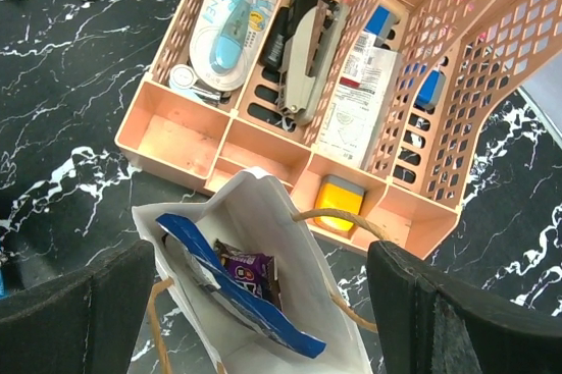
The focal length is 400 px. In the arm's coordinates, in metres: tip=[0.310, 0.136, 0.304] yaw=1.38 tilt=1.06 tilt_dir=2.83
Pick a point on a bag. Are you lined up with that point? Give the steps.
Bag: pixel (265, 211)
Spot straight below the gripper: (213, 262)
Offset right in the image ≈ 0.027 m
Offset up in the image ≈ 0.034 m
Image right, in the arm's axes = (cos(yaw), sin(yaw)) = (cos(1.38), sin(1.38)) = (0.190, 0.982)
Image up, in the arm's axes = (-sin(yaw), cos(yaw)) = (-0.982, 0.190)
Move = offset right * image right + offset up * image up = 0.027 * (0.190, 0.982) + 0.034 * (-0.982, 0.190) = (-0.028, 0.033) m
New position = tip + move = (0.310, 0.136) + (-0.028, 0.033) = (0.282, 0.169) m
Length of the move = sqrt((-0.028)^2 + 0.033^2) = 0.043 m
Lined up (within 0.02 m)? 0.043 >= 0.02, so no
